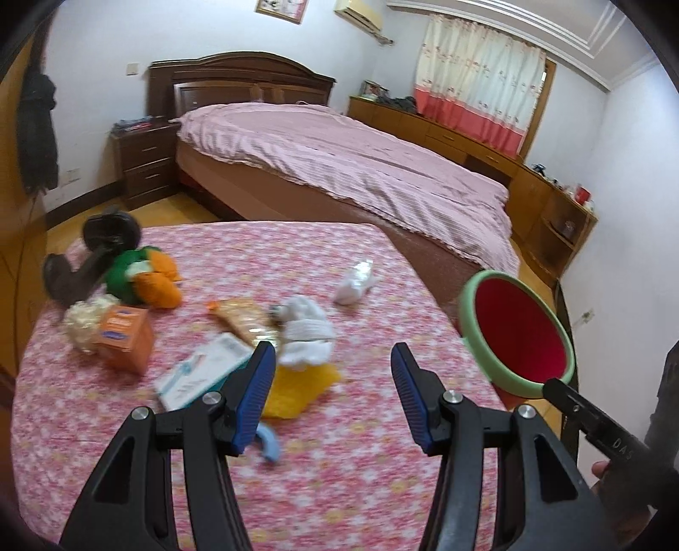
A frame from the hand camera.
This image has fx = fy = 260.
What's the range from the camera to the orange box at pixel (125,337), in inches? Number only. 6.4
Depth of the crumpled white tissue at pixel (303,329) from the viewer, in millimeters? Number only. 213
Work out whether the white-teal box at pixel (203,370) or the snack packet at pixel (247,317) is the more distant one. snack packet
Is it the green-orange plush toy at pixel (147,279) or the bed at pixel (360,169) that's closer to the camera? green-orange plush toy
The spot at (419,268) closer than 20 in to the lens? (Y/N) N
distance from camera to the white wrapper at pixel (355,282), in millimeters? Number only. 306
